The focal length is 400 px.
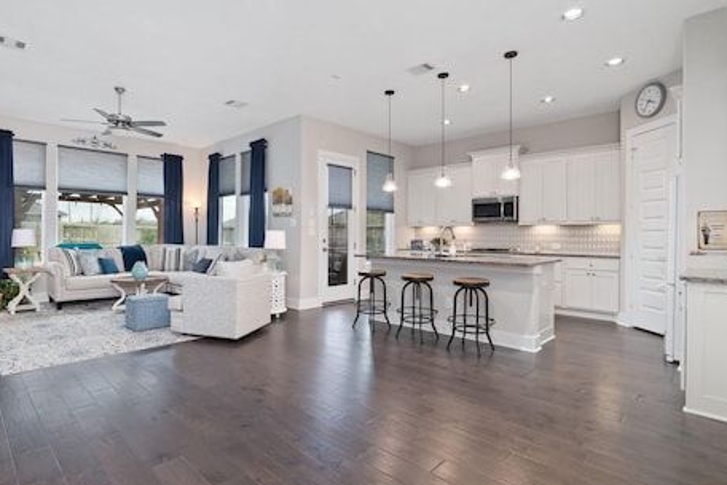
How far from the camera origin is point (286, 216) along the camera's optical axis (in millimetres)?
6775

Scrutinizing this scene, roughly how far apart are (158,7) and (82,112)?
3868mm

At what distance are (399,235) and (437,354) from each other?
4540 millimetres

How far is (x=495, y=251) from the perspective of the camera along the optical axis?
24.9 ft

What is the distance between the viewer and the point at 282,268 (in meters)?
6.72

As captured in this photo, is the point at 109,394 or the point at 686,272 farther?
the point at 686,272

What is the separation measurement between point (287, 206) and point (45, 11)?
4053mm

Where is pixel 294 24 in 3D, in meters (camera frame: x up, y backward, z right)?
(2.03, -3.68, -0.67)

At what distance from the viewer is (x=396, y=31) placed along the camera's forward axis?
3.92 meters

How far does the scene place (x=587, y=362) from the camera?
4.20 metres

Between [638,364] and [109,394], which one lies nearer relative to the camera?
[109,394]

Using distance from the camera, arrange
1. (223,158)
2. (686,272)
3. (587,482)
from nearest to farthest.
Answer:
(587,482), (686,272), (223,158)

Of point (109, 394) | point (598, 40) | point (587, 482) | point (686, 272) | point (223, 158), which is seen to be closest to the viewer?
point (587, 482)

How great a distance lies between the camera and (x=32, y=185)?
21.2 feet

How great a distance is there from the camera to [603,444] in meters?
2.58

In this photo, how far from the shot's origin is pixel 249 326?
15.2ft

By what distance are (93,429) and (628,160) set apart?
6675mm

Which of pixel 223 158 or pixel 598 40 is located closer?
pixel 598 40

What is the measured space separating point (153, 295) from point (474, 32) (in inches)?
183

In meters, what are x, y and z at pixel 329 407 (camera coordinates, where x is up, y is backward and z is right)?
(-1.16, -2.85, -0.26)

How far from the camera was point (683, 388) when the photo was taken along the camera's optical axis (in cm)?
353

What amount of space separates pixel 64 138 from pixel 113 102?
2.00 metres

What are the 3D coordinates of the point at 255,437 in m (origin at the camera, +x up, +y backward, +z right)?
(-1.16, -2.37, -0.66)
